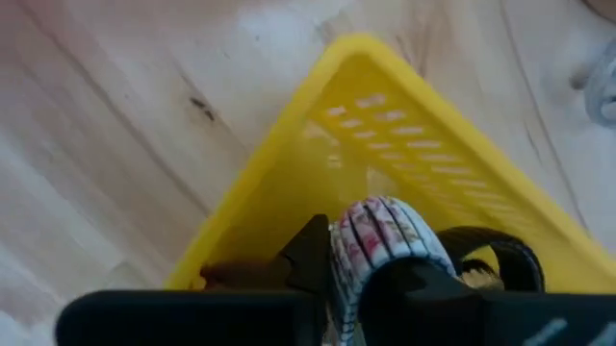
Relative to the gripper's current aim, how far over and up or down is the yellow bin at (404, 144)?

Jog 2.2 centimeters right and 2.8 centimeters up.

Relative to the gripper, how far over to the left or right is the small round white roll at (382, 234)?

For the small round white roll at (382, 234): 0.7 centimeters right.

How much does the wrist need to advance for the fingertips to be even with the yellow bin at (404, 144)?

Roughly 0.7 centimeters.

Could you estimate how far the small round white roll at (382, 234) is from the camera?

I'd say 7.5 centimeters.

